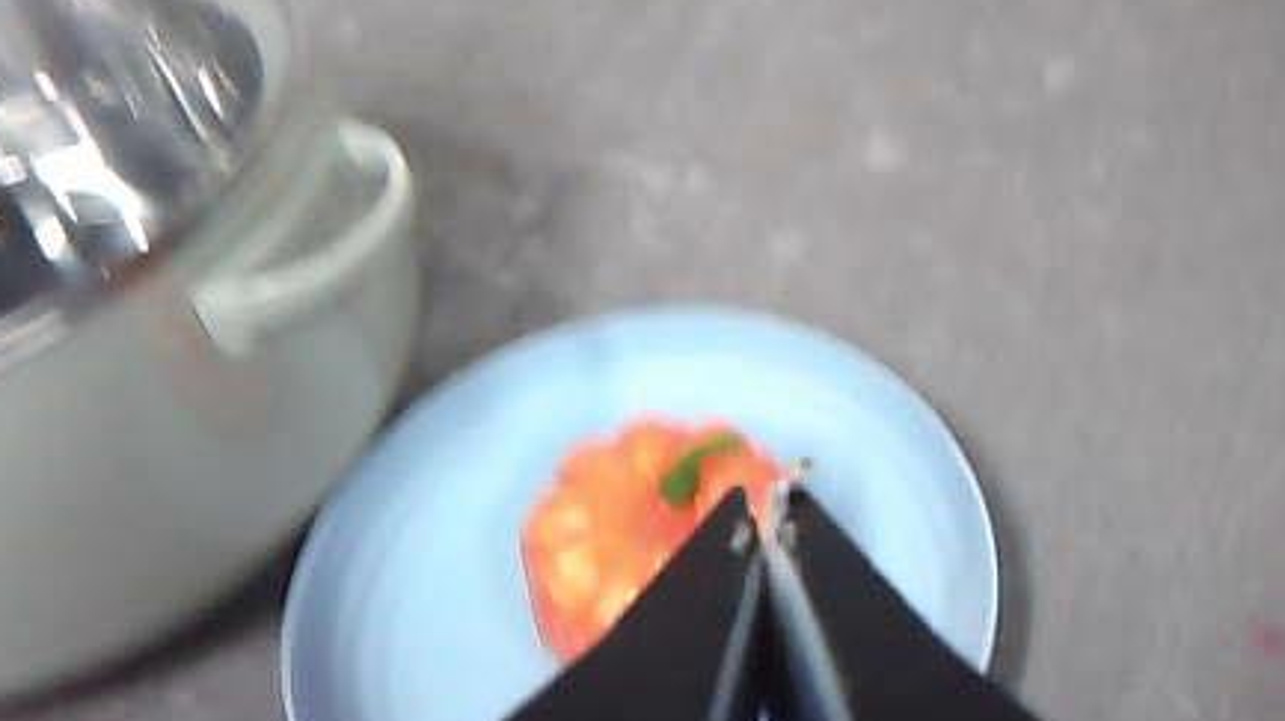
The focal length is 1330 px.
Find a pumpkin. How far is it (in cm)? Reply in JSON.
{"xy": [606, 535], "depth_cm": 34.7}
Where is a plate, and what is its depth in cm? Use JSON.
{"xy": [416, 621], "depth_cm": 39.4}
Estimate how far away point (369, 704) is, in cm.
37.3
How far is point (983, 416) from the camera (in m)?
0.436
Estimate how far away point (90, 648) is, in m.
0.361
